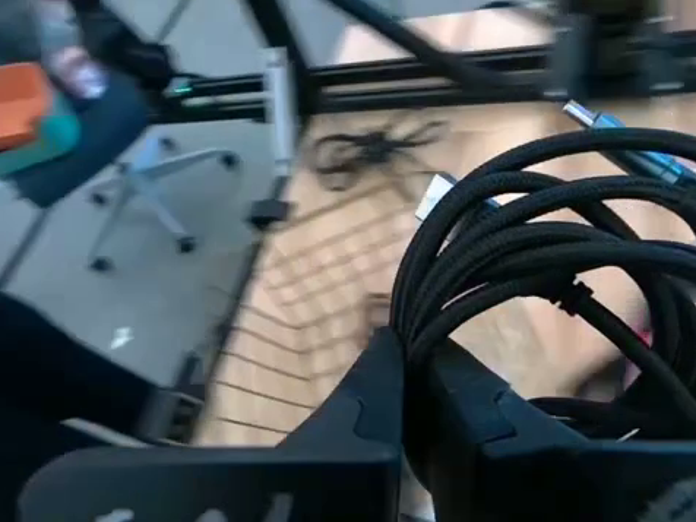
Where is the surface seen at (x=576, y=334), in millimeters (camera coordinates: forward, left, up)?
(402, -197, -63)

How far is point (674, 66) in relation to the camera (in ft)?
1.597

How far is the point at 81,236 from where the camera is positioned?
204.3 cm

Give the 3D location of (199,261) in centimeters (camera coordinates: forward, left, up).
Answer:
(175.9, 53.9, -0.1)

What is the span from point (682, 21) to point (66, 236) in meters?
2.218

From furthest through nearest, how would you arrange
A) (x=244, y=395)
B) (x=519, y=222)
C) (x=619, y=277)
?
1. (x=244, y=395)
2. (x=619, y=277)
3. (x=519, y=222)

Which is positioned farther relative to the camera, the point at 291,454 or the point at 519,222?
the point at 519,222

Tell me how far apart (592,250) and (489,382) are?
0.132ft

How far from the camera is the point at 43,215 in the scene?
2203mm

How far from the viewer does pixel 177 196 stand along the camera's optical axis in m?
1.980

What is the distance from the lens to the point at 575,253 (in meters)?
0.097

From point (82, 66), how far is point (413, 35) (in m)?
1.336

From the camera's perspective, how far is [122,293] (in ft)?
5.886

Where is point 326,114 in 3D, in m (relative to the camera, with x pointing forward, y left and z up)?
(0.656, 0.028, 0.199)

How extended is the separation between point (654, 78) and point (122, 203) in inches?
80.21

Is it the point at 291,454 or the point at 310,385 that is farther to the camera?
the point at 310,385

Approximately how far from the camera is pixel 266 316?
20.36 inches

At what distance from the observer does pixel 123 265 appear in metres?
1.871

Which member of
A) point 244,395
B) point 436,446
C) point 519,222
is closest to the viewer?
point 436,446

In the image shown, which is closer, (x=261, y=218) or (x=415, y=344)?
(x=415, y=344)

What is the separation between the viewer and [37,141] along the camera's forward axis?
50.61 inches

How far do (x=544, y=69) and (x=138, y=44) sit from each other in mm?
515

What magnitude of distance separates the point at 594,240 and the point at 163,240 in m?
1.934
